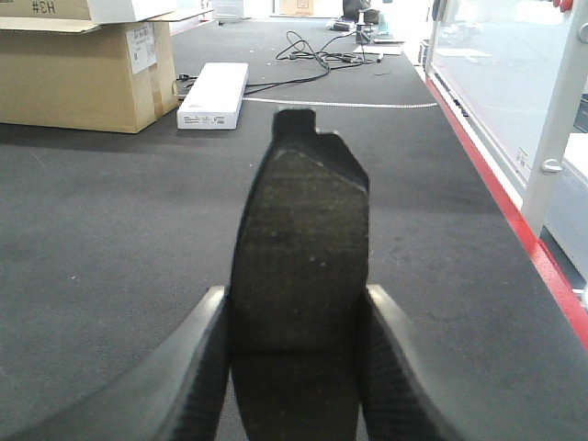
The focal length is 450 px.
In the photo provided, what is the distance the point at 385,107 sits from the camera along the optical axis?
1.235 m

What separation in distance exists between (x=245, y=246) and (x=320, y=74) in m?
1.554

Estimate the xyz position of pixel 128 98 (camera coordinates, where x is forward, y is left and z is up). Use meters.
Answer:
(0.990, 0.359, 0.233)

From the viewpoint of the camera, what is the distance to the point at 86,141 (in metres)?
0.985

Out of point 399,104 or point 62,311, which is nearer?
point 62,311

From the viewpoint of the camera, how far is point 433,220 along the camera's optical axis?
70.1 cm

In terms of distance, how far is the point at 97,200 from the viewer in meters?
0.746

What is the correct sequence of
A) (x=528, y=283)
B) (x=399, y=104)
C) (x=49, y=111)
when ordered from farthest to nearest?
(x=399, y=104) > (x=49, y=111) > (x=528, y=283)

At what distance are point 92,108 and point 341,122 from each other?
575 millimetres

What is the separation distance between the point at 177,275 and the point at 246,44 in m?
1.819

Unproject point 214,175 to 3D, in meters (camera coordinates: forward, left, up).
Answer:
(0.837, 0.146, 0.055)

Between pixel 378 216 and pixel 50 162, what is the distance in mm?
636

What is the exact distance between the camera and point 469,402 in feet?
0.235

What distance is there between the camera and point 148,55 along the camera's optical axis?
1.034m

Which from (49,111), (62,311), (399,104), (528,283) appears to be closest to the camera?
(62,311)

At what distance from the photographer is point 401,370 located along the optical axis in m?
0.084

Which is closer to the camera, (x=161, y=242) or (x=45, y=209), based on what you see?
(x=161, y=242)

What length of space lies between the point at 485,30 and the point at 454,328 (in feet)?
2.622

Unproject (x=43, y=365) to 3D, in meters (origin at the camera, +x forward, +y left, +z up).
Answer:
(0.446, 0.244, -0.156)

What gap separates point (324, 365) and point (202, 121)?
0.984 metres

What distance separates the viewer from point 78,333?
48.4cm

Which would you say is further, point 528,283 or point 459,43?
point 459,43

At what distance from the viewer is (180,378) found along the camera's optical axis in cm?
7.9
